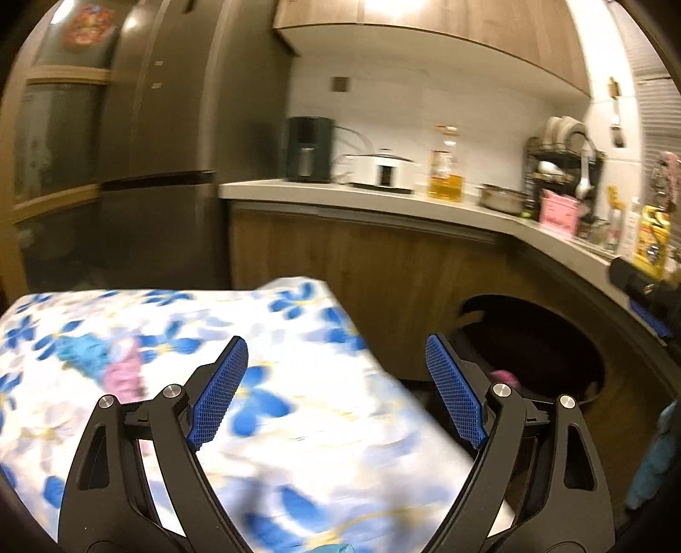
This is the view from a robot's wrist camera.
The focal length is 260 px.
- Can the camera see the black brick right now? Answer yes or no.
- No
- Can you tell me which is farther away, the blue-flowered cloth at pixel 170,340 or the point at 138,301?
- The point at 138,301
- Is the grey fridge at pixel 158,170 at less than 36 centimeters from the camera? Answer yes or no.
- No
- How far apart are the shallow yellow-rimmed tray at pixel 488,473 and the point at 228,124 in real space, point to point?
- I can't tell, because I don't see any shallow yellow-rimmed tray.
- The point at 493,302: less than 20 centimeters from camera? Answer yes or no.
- No
